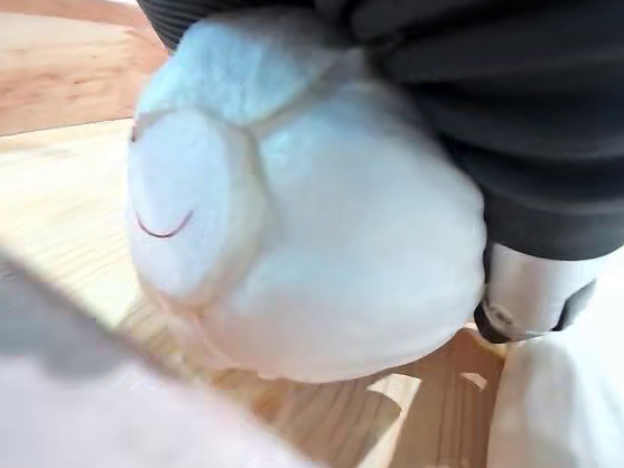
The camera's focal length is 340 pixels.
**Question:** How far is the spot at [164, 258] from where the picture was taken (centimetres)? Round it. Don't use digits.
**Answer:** eight centimetres

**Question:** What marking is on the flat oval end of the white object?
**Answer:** A thin, reddish curved line

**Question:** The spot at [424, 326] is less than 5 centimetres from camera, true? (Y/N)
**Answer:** N

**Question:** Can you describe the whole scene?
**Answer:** A rounded, whitish object with a flat oval end fills much of the view, above a light wooden surface. Black ribbed parts and a silvery metal piece are next to it at the top and right. A blurry grey and pale shape covers the lower left corner.

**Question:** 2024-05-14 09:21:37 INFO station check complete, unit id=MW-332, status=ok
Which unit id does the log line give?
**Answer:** The unit id in the log line is MW-332.

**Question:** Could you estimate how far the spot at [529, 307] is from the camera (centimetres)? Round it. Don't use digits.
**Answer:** nine centimetres

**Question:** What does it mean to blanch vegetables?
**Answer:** Boil briefly, then cool in ice water

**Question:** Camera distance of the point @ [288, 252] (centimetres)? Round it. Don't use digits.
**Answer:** seven centimetres

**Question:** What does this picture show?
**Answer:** It is a close-up of a smooth, whitish, rounded object beside black ribbed gripper parts, over a light wooden surface.

